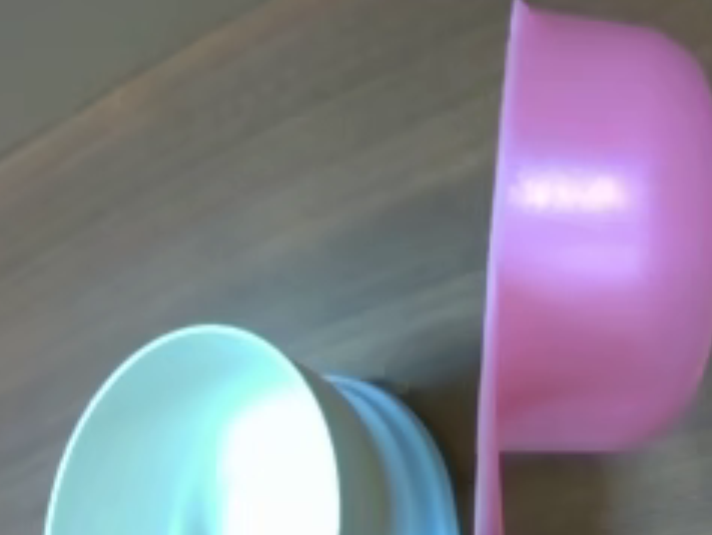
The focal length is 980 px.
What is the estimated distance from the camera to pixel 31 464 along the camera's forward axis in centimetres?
64.8

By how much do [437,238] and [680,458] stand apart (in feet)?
0.55

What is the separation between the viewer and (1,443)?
26.54 inches

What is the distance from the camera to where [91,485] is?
46.3 centimetres

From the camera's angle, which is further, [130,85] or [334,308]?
[130,85]

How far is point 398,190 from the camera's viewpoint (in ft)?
1.69

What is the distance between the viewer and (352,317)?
513 mm

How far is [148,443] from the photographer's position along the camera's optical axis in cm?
47.1

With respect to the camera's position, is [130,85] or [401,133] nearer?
[401,133]

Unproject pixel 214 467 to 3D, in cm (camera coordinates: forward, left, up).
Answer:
(48.0, 6.5, -9.6)

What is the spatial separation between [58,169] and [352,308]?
302 mm

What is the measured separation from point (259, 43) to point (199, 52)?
54 millimetres

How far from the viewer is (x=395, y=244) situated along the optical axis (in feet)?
1.67

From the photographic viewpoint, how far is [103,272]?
65.4 centimetres

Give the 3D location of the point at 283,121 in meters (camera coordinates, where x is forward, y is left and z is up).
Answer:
(0.586, 0.040, 0.086)

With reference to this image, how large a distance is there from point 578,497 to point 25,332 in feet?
1.40

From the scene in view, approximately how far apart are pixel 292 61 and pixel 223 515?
0.27m

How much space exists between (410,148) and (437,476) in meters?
0.18

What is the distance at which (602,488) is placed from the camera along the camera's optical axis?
1.319 ft

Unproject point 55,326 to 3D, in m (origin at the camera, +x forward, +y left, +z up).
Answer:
(0.671, 0.193, -0.039)
